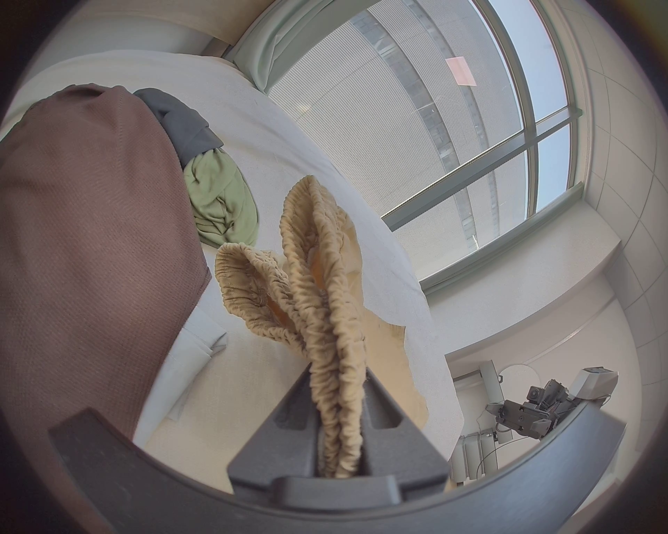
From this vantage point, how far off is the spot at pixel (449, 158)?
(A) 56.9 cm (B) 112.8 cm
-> (B) 112.8 cm
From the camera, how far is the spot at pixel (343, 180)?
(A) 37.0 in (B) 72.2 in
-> (A) 37.0 in
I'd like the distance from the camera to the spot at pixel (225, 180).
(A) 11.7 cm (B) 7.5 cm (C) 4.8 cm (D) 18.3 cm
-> (D) 18.3 cm
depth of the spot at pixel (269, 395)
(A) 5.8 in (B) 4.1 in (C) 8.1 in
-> (A) 5.8 in
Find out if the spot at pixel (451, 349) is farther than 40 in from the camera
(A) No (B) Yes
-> (B) Yes
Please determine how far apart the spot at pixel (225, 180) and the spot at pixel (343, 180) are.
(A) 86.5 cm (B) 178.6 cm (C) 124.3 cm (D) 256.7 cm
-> (A) 86.5 cm
